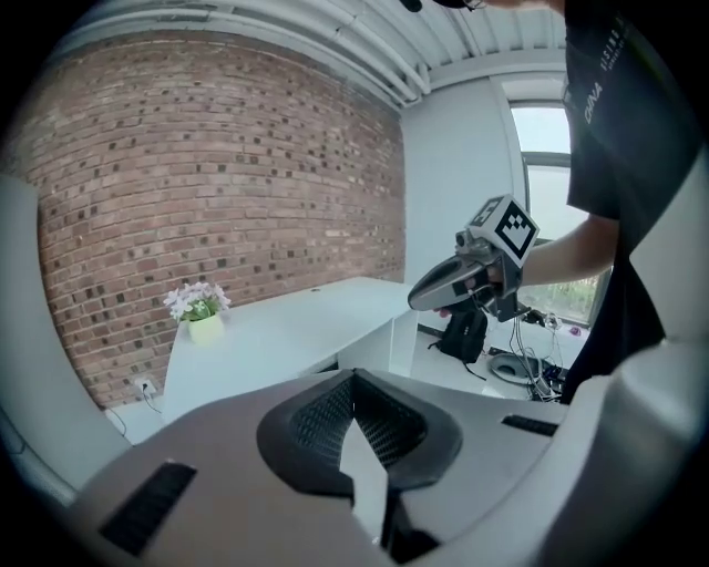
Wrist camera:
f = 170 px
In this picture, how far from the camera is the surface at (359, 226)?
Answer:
Close to 131.8 centimetres.
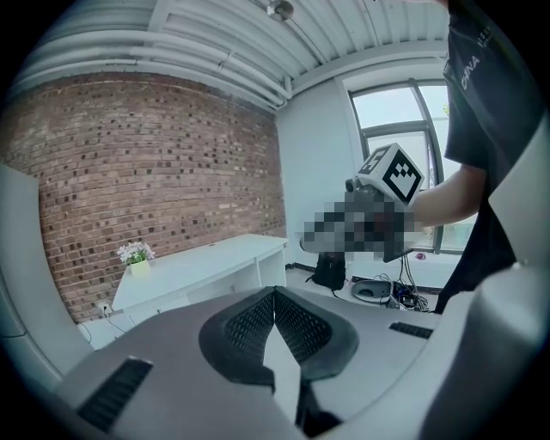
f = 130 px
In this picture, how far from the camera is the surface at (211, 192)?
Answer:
Close to 122.0 centimetres.
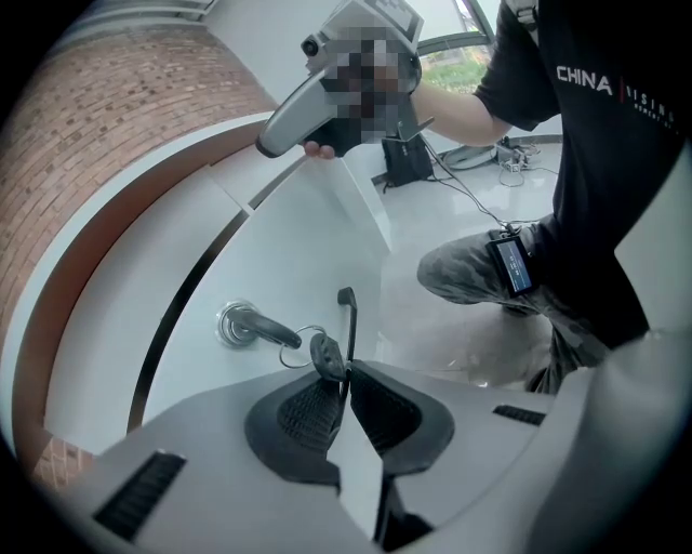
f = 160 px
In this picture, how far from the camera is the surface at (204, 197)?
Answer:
Close to 15.7 centimetres.
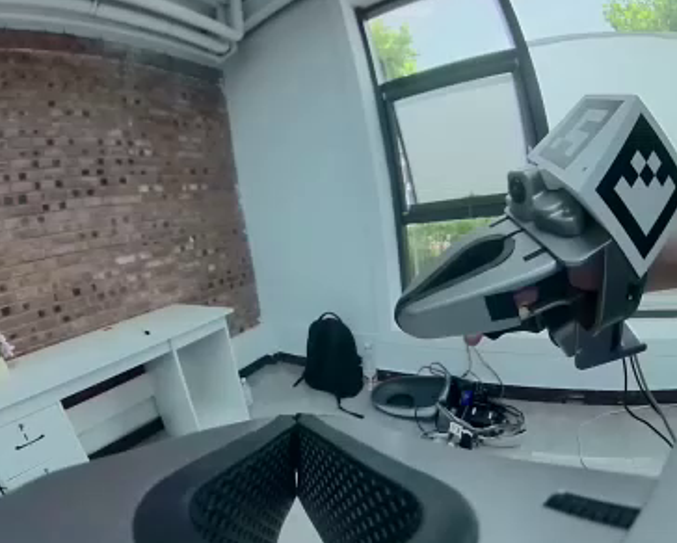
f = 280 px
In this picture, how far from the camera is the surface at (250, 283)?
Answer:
Close to 227.5 centimetres.
